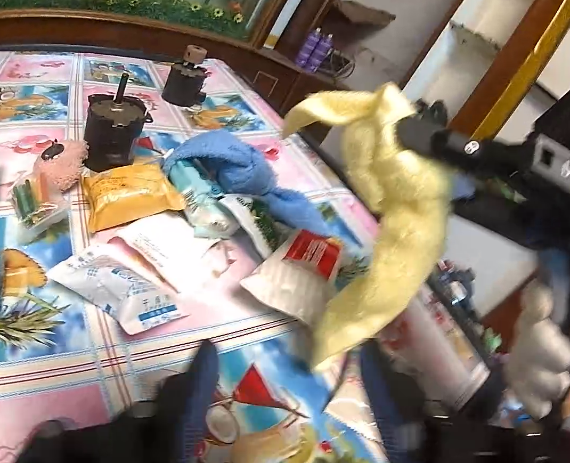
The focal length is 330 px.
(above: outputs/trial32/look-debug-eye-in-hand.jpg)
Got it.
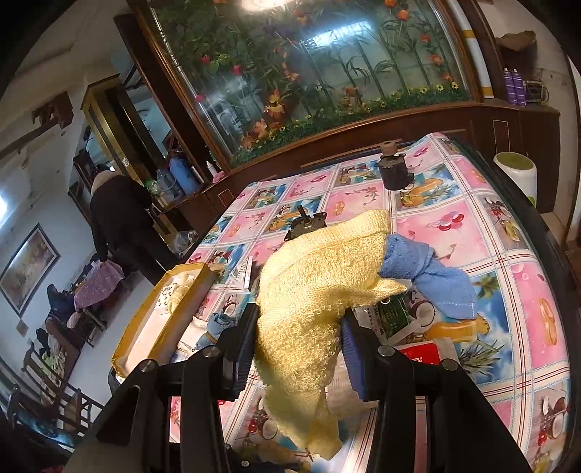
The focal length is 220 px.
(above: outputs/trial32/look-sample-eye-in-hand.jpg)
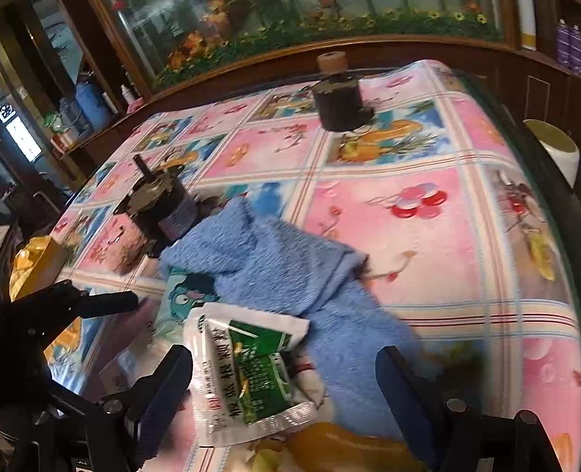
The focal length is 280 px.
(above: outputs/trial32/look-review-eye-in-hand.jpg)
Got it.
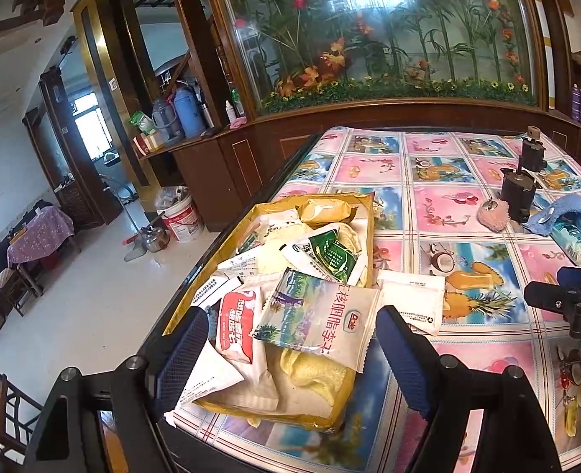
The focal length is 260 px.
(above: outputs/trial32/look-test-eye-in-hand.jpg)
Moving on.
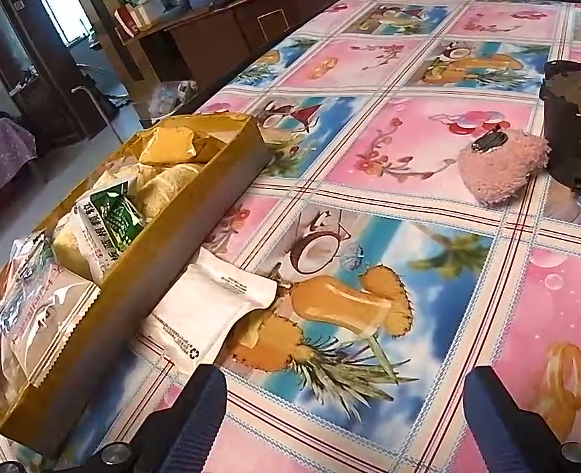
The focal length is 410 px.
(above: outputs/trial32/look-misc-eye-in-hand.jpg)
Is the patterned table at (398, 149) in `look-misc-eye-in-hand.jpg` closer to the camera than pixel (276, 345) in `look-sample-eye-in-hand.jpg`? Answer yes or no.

No

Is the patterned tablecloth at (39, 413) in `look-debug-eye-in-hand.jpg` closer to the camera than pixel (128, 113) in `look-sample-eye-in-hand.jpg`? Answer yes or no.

Yes

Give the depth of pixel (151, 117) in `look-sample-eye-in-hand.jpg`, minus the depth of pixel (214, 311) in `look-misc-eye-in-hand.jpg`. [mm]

2843 millimeters

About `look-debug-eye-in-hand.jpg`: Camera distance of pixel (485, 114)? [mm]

Roughly 1083 millimeters

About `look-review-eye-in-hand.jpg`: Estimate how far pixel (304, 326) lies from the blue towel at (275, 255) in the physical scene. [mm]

Roughly 41 millimeters

